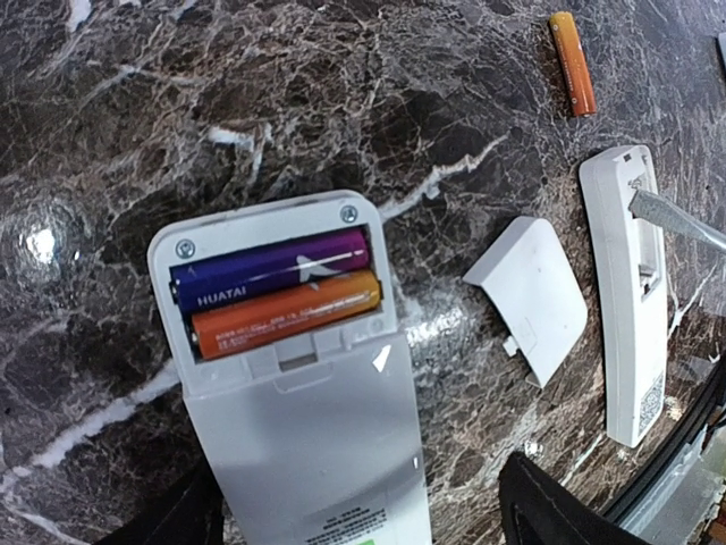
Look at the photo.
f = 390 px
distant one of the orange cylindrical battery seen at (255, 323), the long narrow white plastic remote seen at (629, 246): The long narrow white plastic remote
